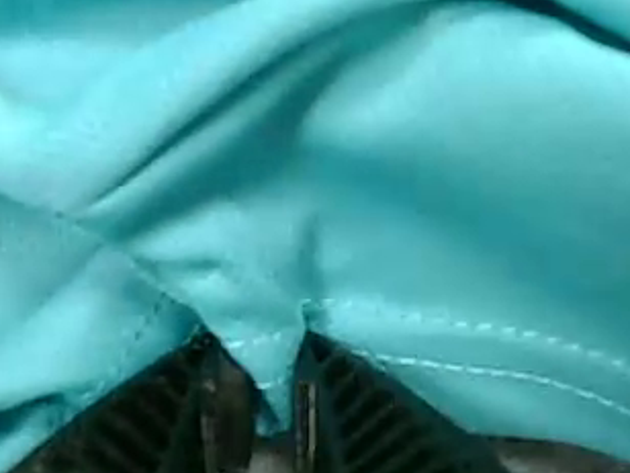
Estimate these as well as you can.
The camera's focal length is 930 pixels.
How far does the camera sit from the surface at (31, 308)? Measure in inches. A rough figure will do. Around 5 in.
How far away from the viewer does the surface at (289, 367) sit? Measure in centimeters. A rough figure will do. Its depth is about 12 cm.
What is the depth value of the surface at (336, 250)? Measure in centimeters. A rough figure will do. Its depth is about 13 cm.
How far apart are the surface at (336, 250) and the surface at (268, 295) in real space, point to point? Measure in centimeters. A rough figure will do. I get 1 cm.
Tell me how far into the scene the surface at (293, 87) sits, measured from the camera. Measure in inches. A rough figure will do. It's roughly 5 in from the lens.
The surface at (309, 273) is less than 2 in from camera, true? No.
